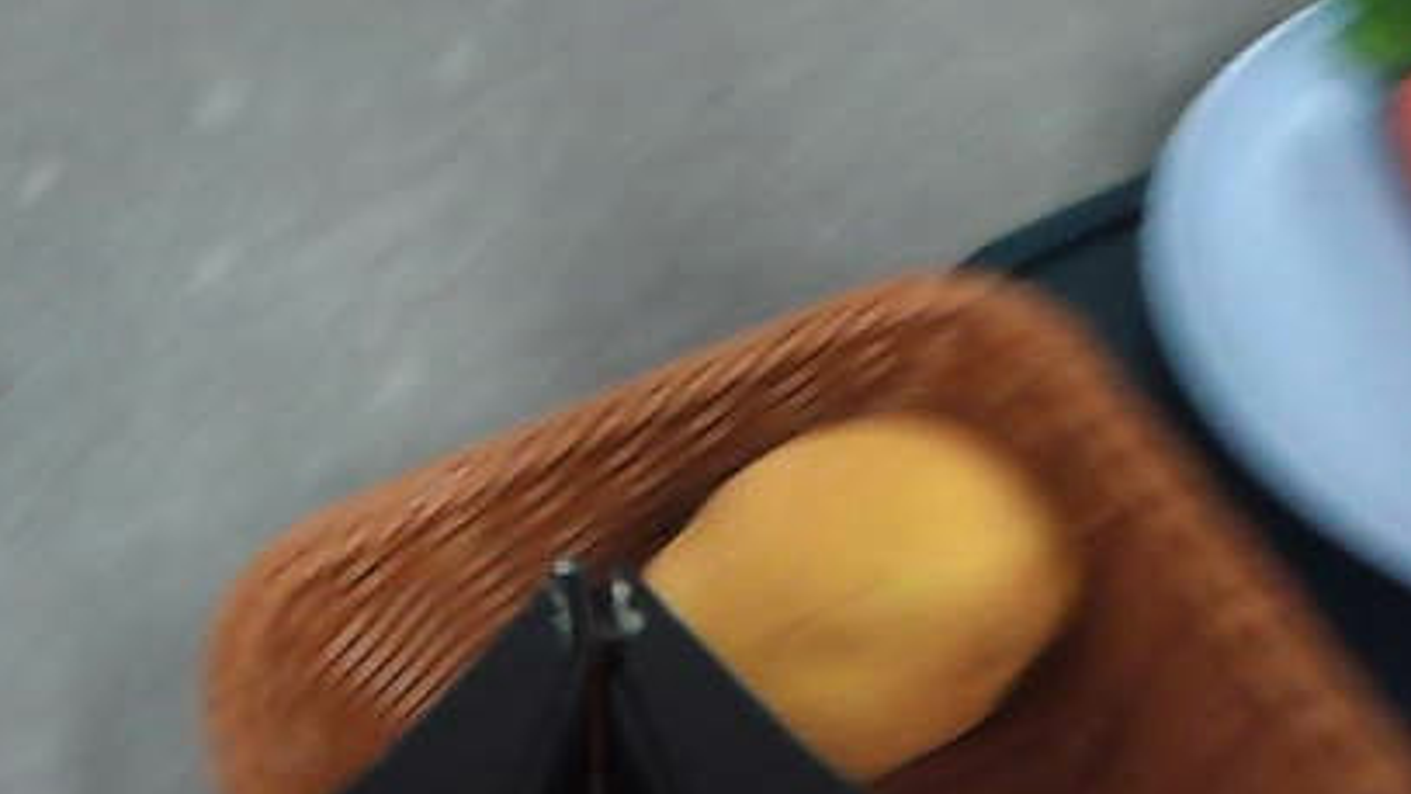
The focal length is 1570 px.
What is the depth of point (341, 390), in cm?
44.4
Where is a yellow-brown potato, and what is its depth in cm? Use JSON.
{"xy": [882, 570], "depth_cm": 29.7}
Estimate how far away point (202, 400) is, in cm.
45.4
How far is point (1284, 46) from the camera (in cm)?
42.2
